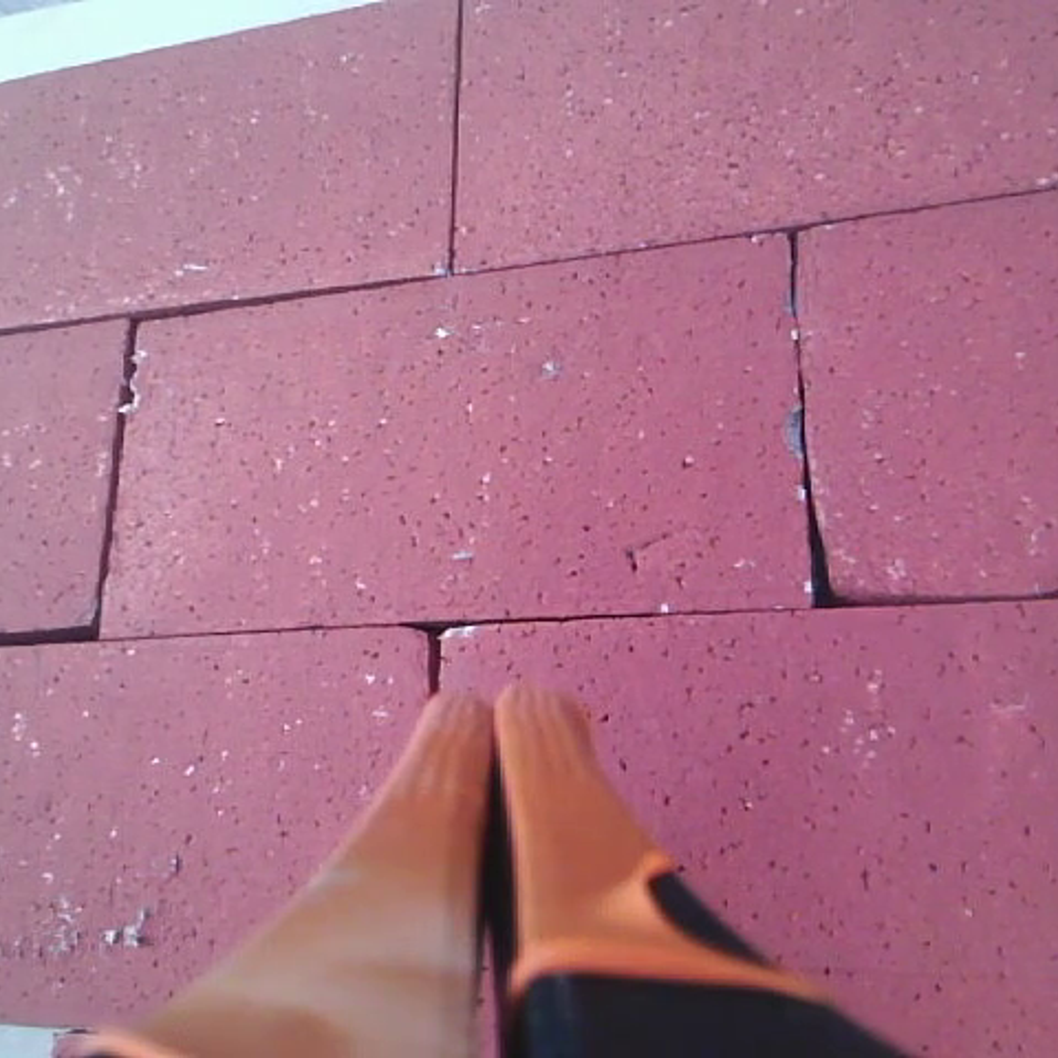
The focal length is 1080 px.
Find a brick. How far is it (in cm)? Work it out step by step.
Position in the image: (1008, 353)
Endpoints: (1004, 201), (1019, 594)
Apparent span = √((1019 − 1004)² + (594 − 201)²) = 393 px
Real span ≈ 11.5 cm
Depth = focal length × real span ÷ apparent span = 1080 × 11.5 ÷ 393 = 31.6 cm
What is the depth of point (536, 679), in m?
0.323
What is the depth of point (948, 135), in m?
0.329
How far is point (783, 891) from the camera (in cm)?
28.6
